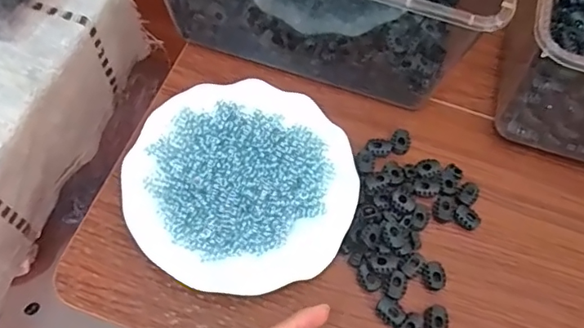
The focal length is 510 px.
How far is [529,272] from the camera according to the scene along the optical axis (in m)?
0.419

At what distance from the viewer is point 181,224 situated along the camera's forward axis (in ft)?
1.298

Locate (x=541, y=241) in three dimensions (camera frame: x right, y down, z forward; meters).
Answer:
(0.211, 0.066, 0.431)

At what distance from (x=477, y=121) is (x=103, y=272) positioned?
357 millimetres

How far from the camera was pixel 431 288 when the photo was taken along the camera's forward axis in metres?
0.403

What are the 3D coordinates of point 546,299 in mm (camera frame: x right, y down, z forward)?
(206, 110, 413)

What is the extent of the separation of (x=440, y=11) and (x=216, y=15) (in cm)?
20.0

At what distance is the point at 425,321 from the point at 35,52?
445 mm

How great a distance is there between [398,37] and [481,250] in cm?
19.0

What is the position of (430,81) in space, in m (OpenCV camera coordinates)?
(0.119, -0.071, 0.438)

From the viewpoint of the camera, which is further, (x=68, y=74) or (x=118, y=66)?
(x=118, y=66)

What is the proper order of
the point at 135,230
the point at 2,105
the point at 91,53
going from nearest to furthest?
the point at 135,230 < the point at 2,105 < the point at 91,53

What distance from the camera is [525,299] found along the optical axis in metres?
0.411

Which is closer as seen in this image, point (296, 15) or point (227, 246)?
point (227, 246)

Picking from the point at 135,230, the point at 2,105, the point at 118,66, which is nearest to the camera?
the point at 135,230

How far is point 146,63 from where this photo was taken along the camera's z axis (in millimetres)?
685

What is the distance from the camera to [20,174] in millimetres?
496

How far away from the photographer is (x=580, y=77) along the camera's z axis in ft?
1.444

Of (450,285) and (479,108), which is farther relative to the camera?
(479,108)

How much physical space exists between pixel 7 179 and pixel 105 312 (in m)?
0.185

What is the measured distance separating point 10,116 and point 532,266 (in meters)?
0.482

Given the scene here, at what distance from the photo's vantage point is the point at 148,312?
0.390 m

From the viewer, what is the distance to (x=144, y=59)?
68.3 centimetres
